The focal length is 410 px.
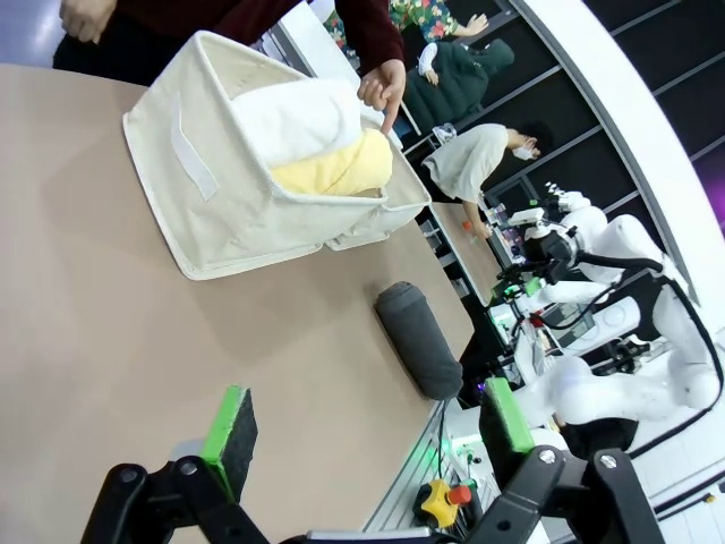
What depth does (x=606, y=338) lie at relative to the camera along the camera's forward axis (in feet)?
11.728

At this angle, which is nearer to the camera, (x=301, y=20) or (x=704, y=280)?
(x=301, y=20)

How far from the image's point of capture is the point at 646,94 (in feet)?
9.817

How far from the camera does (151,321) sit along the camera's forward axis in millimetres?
316

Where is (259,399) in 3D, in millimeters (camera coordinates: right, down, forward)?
(-98, 117, 377)

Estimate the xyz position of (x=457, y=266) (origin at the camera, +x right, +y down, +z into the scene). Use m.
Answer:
(0.489, -0.059, 2.079)

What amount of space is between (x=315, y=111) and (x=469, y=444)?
0.849 metres

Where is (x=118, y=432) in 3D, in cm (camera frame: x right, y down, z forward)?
(-17.4, 11.0, 24.4)

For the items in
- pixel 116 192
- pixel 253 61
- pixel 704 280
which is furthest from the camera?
pixel 704 280

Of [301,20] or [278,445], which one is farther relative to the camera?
[301,20]

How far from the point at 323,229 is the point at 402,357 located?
28.2cm

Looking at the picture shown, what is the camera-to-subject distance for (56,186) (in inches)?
11.03

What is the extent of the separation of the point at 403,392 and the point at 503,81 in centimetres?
406.2

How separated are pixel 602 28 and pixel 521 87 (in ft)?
3.649

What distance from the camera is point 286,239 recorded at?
0.433m

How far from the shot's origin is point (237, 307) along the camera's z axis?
41.4 centimetres

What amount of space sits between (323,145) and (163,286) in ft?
0.715

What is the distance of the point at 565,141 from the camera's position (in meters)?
3.574

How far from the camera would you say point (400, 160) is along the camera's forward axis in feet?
2.761

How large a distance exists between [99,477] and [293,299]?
0.323 m

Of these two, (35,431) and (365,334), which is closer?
(35,431)

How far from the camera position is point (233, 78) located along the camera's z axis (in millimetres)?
444

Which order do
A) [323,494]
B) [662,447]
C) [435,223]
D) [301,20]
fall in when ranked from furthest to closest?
[662,447]
[435,223]
[301,20]
[323,494]
